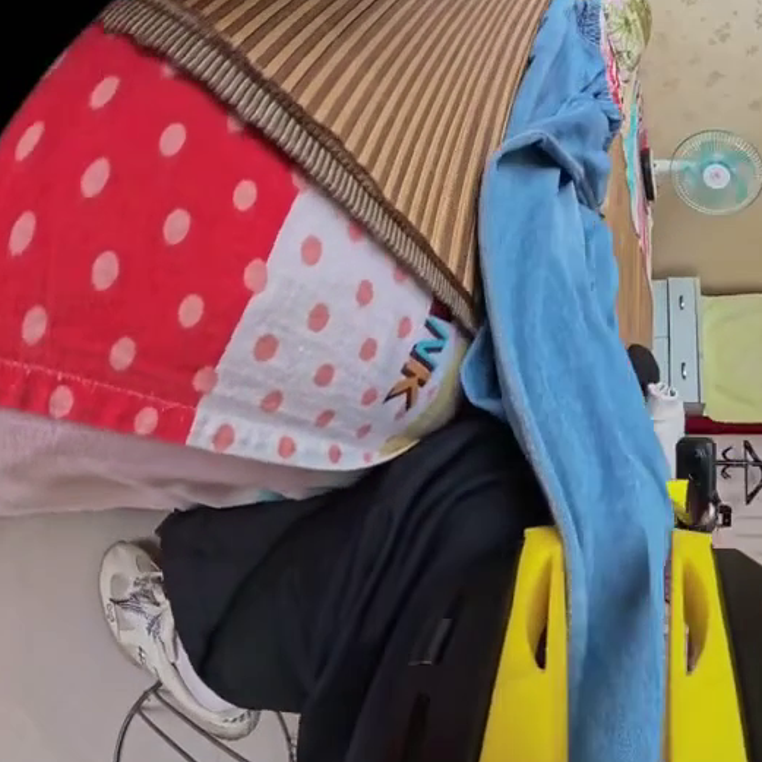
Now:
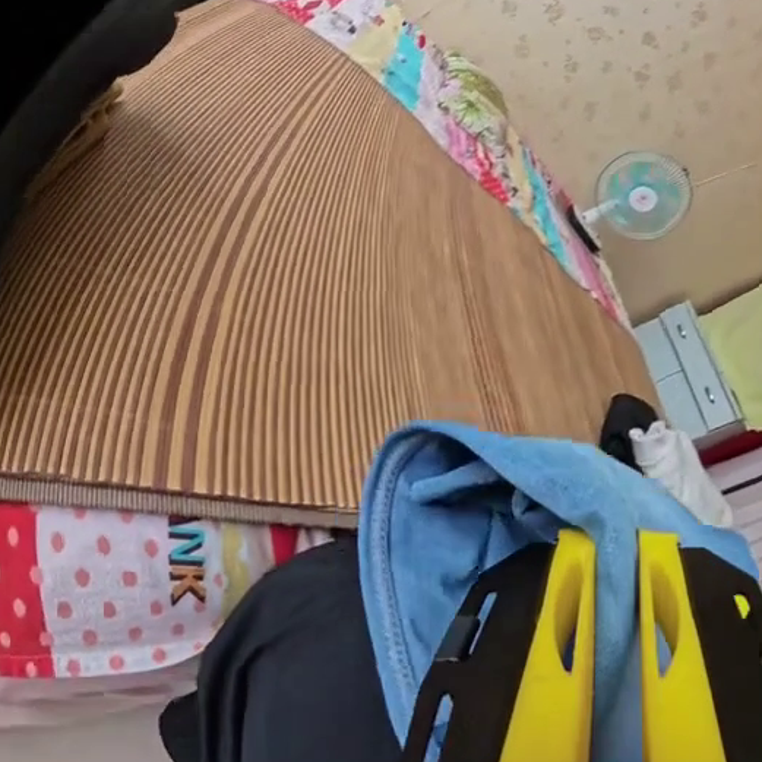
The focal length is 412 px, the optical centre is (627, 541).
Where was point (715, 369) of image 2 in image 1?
[698, 349]
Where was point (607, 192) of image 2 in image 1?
[688, 154]
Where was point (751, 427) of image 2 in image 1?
[707, 414]
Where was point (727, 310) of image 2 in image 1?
[729, 302]
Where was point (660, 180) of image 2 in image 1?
[739, 167]
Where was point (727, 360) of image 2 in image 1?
[710, 346]
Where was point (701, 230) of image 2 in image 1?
[745, 225]
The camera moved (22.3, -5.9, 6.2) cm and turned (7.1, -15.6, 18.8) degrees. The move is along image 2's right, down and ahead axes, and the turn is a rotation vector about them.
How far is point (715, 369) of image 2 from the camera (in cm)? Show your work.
In image 1: (698, 349)
Lens distortion: too large to triangulate
Depth ≈ 270.5 cm
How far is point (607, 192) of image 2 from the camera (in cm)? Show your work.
In image 1: (688, 154)
Lens distortion: too large to triangulate
Depth ≈ 142.8 cm
